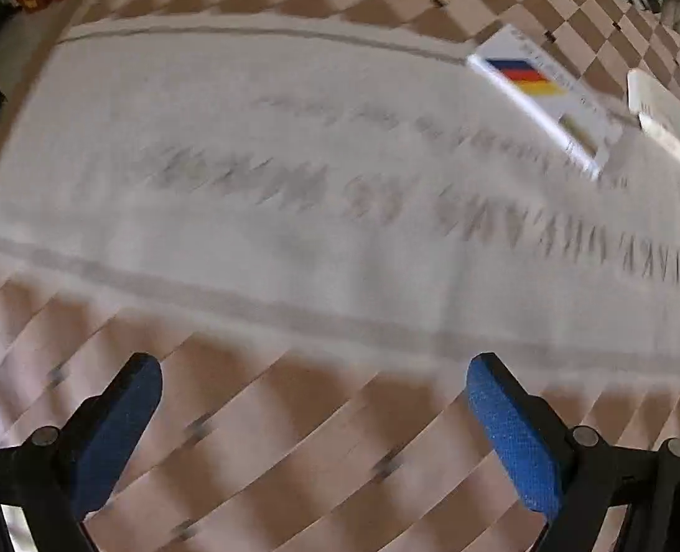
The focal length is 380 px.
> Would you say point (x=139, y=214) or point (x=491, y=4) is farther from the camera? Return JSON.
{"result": "point (x=491, y=4)"}
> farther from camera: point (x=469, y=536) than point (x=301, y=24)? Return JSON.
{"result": false}
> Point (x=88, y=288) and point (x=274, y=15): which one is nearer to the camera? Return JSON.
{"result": "point (x=88, y=288)"}
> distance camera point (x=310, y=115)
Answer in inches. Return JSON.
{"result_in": 9.4}
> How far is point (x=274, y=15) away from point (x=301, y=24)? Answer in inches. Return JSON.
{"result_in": 1.1}
